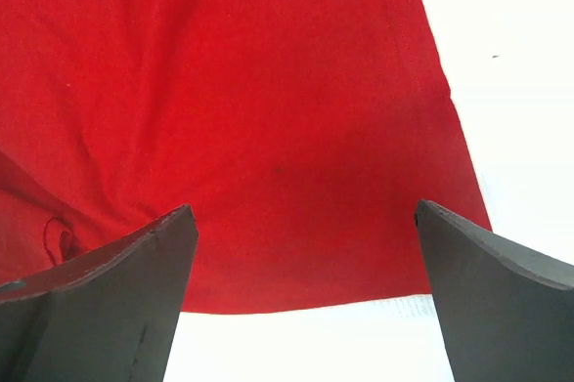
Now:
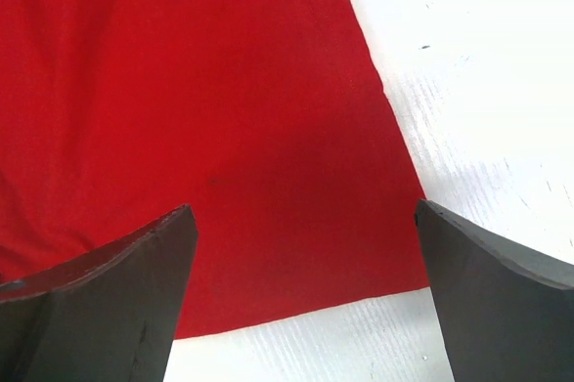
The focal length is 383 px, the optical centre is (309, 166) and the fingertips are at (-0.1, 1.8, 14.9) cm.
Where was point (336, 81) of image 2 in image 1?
[405, 84]
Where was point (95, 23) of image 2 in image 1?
[180, 17]
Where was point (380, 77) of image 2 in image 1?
[448, 83]
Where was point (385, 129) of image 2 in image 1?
[449, 133]
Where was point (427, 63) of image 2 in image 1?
[496, 73]
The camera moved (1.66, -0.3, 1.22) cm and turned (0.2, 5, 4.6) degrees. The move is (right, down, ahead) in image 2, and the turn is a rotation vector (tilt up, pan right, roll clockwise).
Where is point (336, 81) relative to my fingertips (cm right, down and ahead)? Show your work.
Same point in image 1: (405, 84)
Lens distortion: small
Corrected for the turn = (405, 84) rotated by (-0.2, -5, -4.6) degrees = (363, 81)
Disparity in x = 363 − 336 = 27 px
Pixels from centre = 363 − 309 = 54 px
Depth = (focal length × move right − pixels from centre × move ahead) / disparity = (383 × 1.66 − 54 × 1.22) / 27 = (635.78 − 65.88) / 27 = 569.9 / 27 = 21.1 cm
Right of the camera = (x − centre x) × depth / focal length = (336 − 309) × 21.1 / 383 = 1.5 cm
Down from the camera = (y − centre y) × depth / focal length = (81 − 166) × 21.1 / 383 = -4.7 cm
Offset = (right, down, depth) − fingertips = (1.5, -4.7, 21.1) − (-0.1, 1.8, 14.9) = (1.6, -6.5, 6.2) cm
If I closed now, would that point be between the fingertips? no
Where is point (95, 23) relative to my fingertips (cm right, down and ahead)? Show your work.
Same point in image 1: (180, 17)
Lens distortion: small
Corrected for the turn = (180, 17) rotated by (-0.2, -5, -4.6) degrees = (130, 26)
Disparity in x = 130 − 95 = 35 px
Pixels from centre = 130 − 309 = -179 px
Depth = (focal length × move right − pixels from centre × move ahead) / disparity = (383 × 1.66 − (-179) × 1.22) / 35 = (635.78 − (-218.38)) / 35 = 854.16 / 35 = 24.4 cm
Right of the camera ≈ -13.8 cm
Down from the camera ≈ -9.2 cm
Offset = (right, down, depth) − fingertips = (-13.8, -9.2, 24.4) − (-0.1, 1.8, 14.9) = (-13.7, -11.0, 9.5) cm
If I closed now, would that point be between the fingertips? no
